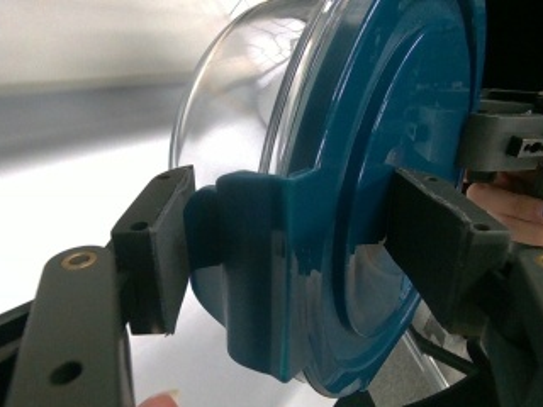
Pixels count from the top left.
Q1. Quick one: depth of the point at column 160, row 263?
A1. About 3.0 inches

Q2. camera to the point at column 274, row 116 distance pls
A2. About 3.6 inches

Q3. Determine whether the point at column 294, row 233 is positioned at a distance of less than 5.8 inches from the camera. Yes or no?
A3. Yes

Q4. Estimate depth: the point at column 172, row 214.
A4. About 3.4 inches

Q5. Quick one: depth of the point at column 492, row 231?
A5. About 2.9 inches

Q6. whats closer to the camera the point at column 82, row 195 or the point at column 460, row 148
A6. The point at column 460, row 148

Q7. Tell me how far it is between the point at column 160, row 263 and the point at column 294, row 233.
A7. About 1.1 inches

